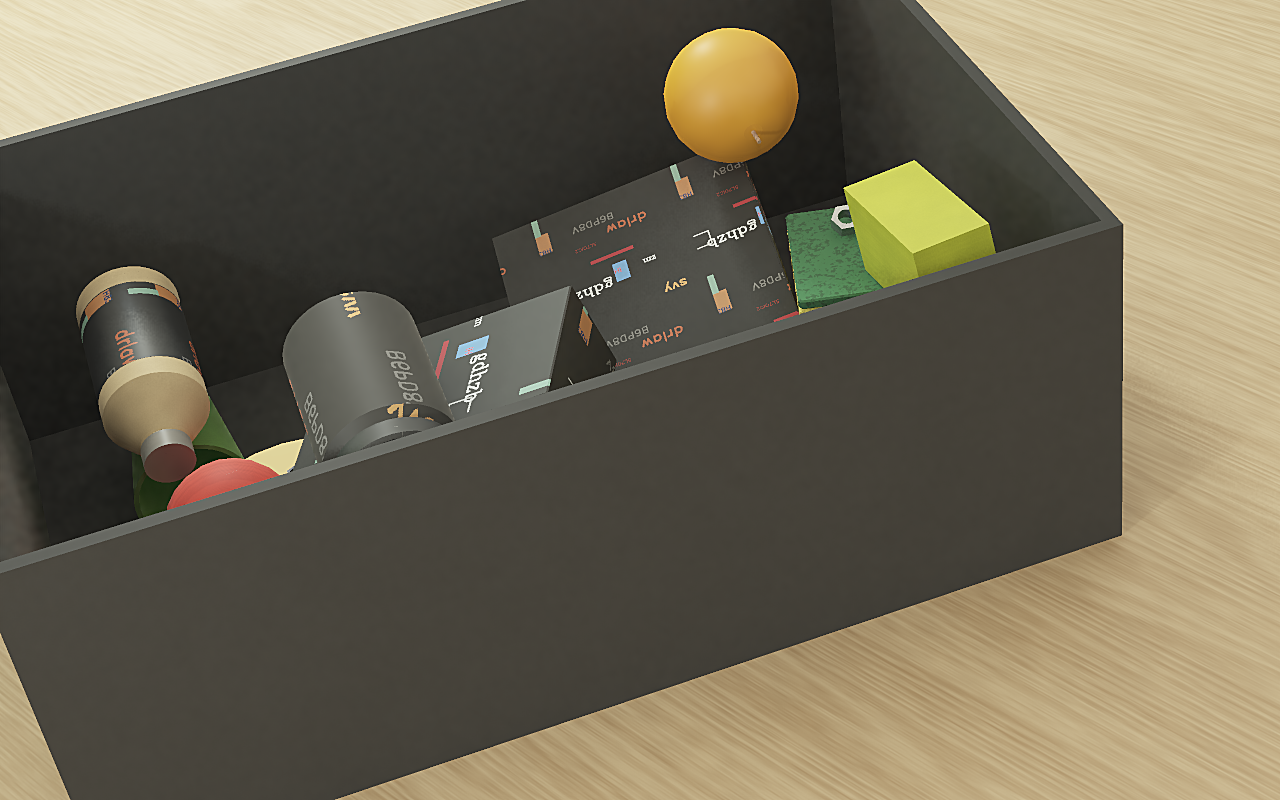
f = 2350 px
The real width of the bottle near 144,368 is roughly 0.06 m.
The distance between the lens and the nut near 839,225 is 1.39 m.
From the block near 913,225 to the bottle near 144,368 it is 0.45 m.
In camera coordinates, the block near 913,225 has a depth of 1.27 m.
